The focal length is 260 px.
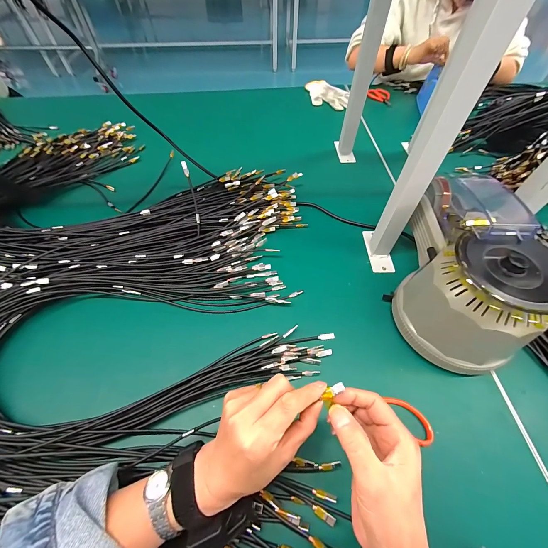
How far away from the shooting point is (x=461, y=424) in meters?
0.32

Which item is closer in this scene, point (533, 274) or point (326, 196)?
point (533, 274)

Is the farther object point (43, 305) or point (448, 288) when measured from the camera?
point (43, 305)

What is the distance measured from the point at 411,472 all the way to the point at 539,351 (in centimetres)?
32.8

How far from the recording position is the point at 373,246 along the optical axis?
18.49 inches

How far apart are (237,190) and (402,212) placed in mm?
329

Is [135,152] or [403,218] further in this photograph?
[135,152]

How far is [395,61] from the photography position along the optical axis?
0.84 metres

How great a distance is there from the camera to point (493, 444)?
30.7 cm

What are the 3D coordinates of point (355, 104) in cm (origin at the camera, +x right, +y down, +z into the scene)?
(18.2, -37.6, 57.8)

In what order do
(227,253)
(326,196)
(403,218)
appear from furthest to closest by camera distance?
(326,196), (227,253), (403,218)

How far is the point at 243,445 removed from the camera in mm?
192

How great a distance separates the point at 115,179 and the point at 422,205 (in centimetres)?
66.7

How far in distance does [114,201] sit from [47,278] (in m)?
0.24

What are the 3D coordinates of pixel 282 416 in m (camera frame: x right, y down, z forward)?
(0.007, 0.109, 0.200)

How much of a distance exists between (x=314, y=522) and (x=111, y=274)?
43.4 centimetres

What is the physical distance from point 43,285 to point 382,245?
1.824 ft

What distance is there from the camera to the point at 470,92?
0.26 meters

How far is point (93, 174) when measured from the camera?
2.094 ft

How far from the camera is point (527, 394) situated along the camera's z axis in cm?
34.8

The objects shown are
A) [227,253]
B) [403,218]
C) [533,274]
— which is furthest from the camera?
[227,253]

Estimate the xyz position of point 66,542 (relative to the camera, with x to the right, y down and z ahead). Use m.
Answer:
(-0.164, 0.213, 0.206)

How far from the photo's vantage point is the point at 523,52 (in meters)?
0.83
